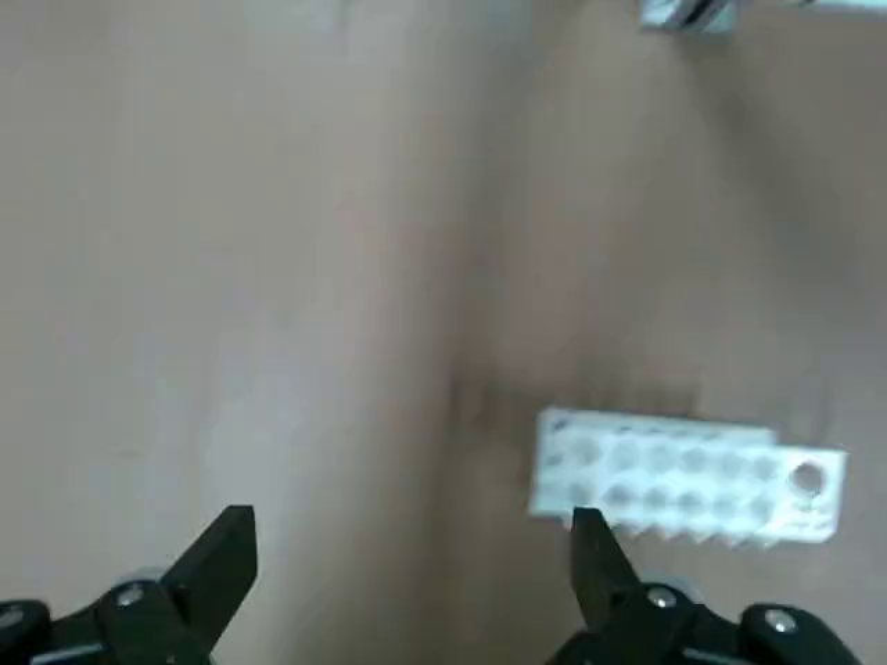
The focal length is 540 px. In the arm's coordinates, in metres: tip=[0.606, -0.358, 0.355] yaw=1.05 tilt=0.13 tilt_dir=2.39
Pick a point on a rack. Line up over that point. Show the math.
Rack: pixel (686, 478)
Spot straight below the gripper: (432, 394)
Offset right in the image: about 0.213 m
Offset up in the image: about -0.064 m
Image right, in the arm's axes = (cos(yaw), sin(yaw)) = (cos(1.05), sin(1.05)) = (0.498, 0.867)
Image up, in the arm's axes = (-sin(yaw), cos(yaw)) = (-0.867, 0.498)
Move = offset right * image right + offset up * image up = 0.213 * (0.498, 0.867) + (-0.064) * (-0.867, 0.498) = (0.162, 0.153) m
Goal = tip + move = (0.606, -0.358) + (0.162, 0.153) = (0.768, -0.205) m
Length of the move = sqrt(0.162^2 + 0.153^2) = 0.223 m
Lined up before the move (within 0.02 m)? 0.223 >= 0.02, so no
